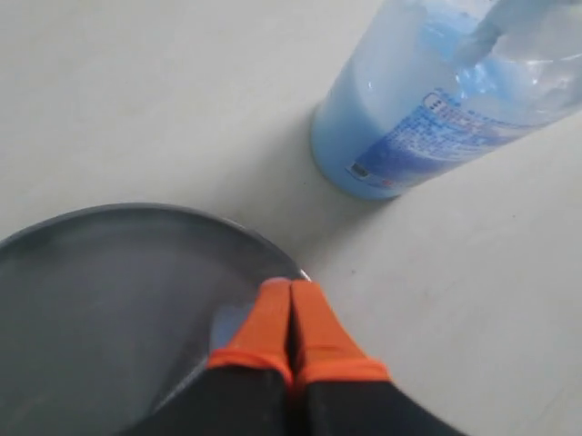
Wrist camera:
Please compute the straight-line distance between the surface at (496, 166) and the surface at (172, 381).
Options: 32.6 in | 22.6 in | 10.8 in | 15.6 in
10.8 in
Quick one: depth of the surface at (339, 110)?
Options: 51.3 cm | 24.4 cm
24.4 cm
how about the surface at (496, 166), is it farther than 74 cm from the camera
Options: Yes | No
No
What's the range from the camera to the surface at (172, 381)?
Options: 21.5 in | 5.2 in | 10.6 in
10.6 in
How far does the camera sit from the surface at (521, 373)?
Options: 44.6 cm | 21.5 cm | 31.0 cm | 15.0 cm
31.0 cm
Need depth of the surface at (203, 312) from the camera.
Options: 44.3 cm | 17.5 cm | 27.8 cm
27.8 cm
